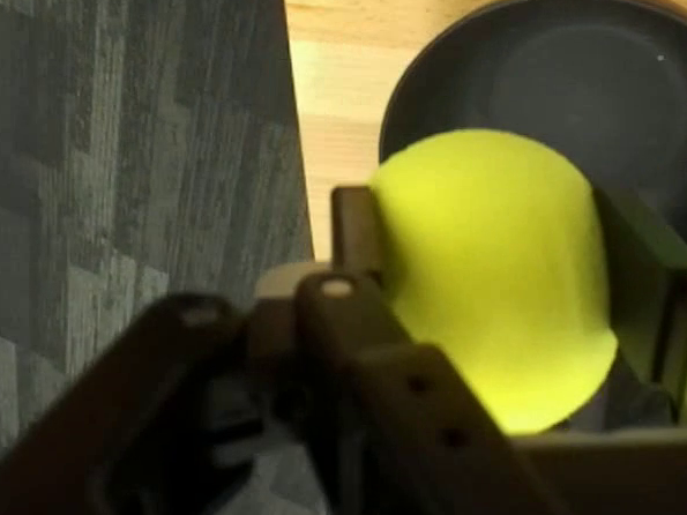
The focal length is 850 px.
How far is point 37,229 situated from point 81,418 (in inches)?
74.28

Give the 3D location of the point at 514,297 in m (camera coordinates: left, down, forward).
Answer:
(-0.030, 0.007, 0.147)

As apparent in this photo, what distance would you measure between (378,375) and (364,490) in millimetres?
14

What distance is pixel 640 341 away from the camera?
142 mm

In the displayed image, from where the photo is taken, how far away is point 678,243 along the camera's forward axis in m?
0.144

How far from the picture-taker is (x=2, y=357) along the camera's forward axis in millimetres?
2177

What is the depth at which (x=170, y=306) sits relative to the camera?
0.388 feet

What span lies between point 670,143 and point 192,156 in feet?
4.236

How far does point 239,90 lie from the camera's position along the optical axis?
1.466 metres

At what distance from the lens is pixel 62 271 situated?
1909 mm

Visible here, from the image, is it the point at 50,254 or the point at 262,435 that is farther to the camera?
the point at 50,254

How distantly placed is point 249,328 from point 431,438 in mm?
43

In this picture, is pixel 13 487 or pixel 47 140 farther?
pixel 47 140

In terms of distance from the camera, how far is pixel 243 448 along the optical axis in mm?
120

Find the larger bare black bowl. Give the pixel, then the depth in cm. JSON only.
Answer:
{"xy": [604, 90], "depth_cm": 38.3}

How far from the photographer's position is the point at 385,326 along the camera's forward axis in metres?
0.114

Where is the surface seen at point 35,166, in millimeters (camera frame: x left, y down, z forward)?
(641, -190, 1773)
